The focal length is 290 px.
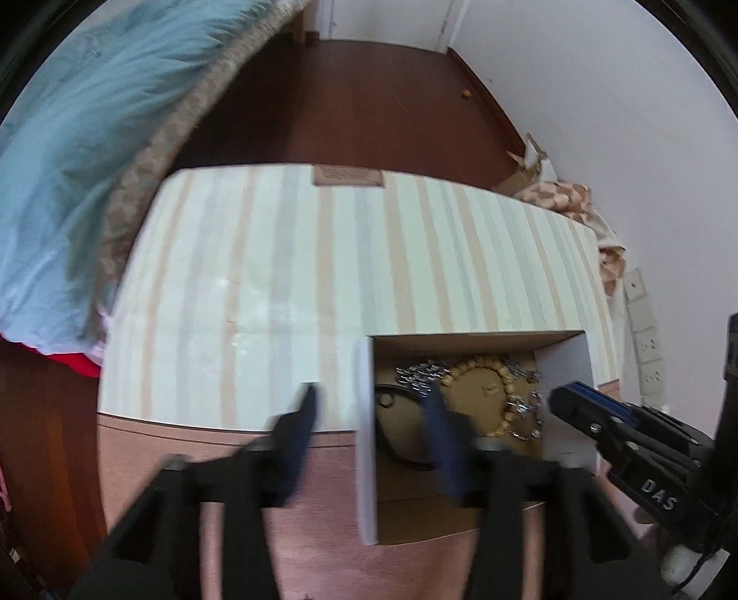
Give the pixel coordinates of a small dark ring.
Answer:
(386, 400)

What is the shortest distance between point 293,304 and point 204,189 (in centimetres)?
17.5

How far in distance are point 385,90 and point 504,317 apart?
1.37m

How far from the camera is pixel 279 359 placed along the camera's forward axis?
8.31 inches

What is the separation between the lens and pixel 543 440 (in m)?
0.21

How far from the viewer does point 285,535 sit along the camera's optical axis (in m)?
0.16

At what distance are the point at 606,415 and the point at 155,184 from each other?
0.55 metres

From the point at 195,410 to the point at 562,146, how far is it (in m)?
1.25

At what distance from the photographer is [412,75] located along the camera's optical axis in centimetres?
126.2

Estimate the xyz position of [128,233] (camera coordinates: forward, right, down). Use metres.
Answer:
(0.283, -0.327, -0.096)

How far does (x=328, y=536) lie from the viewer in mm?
164

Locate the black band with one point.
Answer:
[405, 446]

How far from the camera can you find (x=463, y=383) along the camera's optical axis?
0.22 meters

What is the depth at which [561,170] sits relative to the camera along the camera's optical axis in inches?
32.30

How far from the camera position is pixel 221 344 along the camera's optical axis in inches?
8.19

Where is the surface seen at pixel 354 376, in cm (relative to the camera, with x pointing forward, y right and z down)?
(21.4, -1.1, 5.8)

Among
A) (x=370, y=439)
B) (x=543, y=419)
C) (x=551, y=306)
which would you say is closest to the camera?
(x=370, y=439)

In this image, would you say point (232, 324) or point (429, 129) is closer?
point (232, 324)
